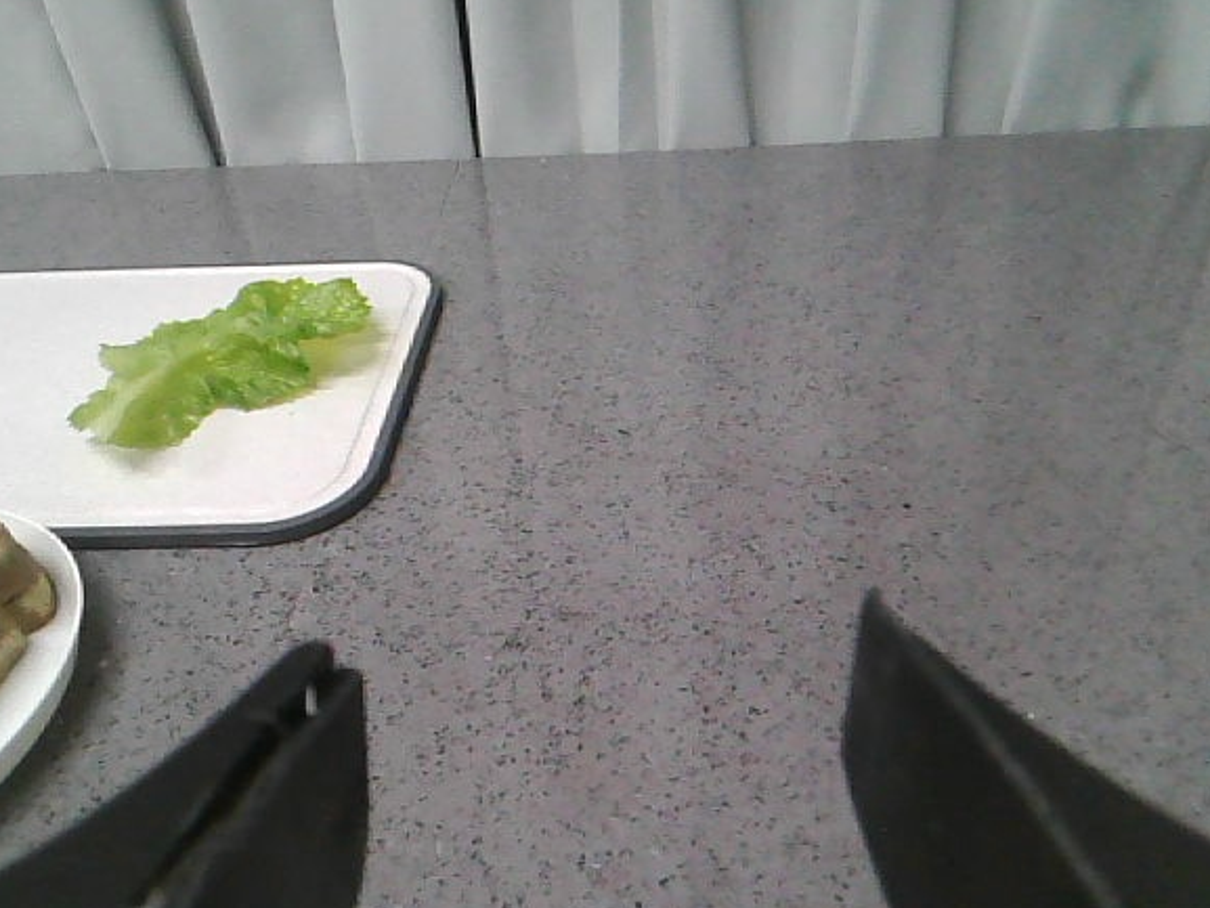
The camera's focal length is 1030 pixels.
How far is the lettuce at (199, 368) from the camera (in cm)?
47.8
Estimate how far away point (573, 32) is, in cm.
72.8
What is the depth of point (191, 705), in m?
0.351
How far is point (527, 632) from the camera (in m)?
0.370
